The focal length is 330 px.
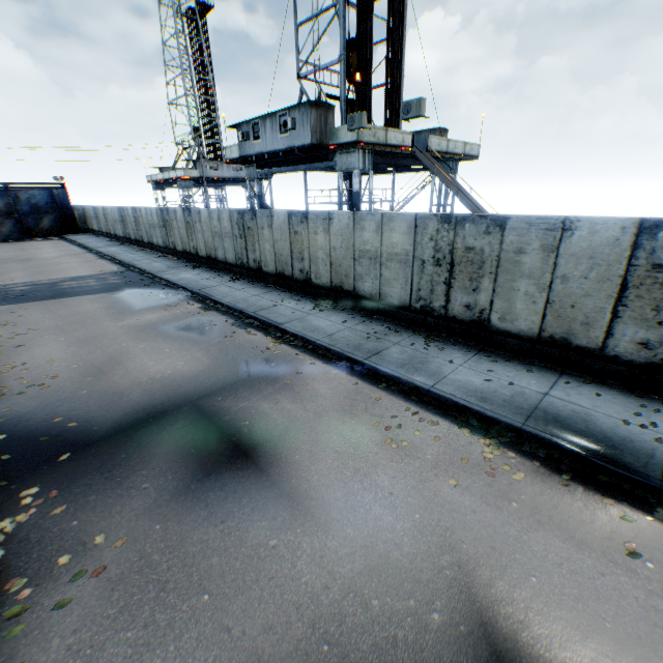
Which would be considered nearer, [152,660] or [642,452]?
[152,660]

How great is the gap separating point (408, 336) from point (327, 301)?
13.9 feet

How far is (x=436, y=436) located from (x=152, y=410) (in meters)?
5.86

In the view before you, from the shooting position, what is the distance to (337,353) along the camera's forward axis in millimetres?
9203

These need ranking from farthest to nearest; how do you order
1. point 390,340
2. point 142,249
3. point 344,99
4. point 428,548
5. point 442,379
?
point 142,249
point 344,99
point 390,340
point 442,379
point 428,548

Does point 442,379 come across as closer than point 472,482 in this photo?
No

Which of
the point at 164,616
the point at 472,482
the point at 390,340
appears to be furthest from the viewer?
the point at 390,340

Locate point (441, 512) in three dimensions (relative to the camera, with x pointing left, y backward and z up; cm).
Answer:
(-156, -469, -256)

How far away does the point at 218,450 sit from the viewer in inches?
234

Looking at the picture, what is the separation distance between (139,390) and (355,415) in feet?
17.1

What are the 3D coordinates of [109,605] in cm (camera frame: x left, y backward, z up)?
(249, -371, -307)

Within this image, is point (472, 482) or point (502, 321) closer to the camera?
point (472, 482)

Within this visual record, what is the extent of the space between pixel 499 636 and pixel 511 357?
6.37 metres

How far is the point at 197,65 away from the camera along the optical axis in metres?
40.1

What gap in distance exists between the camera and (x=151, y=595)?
3801 millimetres

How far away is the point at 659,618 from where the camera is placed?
11.4 ft

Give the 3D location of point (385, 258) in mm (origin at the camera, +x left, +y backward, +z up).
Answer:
(-1766, -10766, 2372)

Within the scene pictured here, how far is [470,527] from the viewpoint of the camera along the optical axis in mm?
4461

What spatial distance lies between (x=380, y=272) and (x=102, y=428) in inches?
338

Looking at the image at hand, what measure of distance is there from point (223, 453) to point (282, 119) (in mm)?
17726

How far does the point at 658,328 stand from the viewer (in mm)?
6527

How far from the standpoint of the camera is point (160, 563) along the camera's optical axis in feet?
13.6

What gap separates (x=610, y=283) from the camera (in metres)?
6.86
